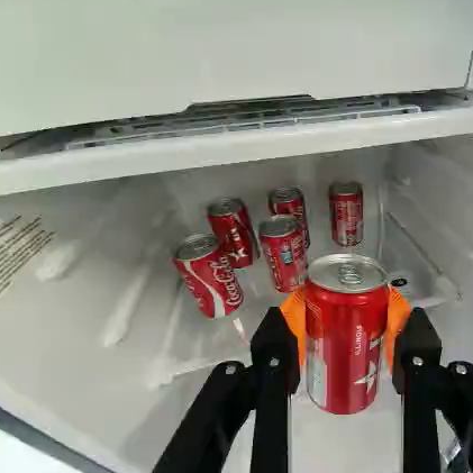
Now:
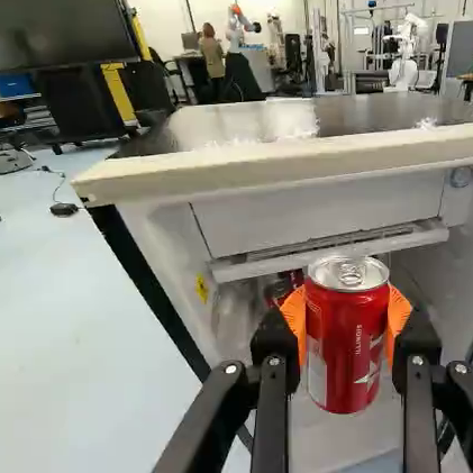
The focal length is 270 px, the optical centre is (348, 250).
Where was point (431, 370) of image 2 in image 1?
on the gripper
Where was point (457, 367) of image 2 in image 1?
on the gripper
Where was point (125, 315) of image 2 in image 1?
hidden
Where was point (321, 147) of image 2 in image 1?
out of view
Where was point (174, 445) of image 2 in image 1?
on the gripper
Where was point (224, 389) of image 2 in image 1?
on the gripper
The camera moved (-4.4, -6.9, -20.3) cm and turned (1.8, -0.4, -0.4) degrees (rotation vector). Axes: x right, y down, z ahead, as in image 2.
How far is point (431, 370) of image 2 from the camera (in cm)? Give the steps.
In image 1: it moves with the camera, so can't triangulate
Depth by eye ~ 12.6 cm
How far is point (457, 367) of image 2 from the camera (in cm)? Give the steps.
In image 1: it moves with the camera, so can't triangulate
Depth by eye ~ 12.3 cm
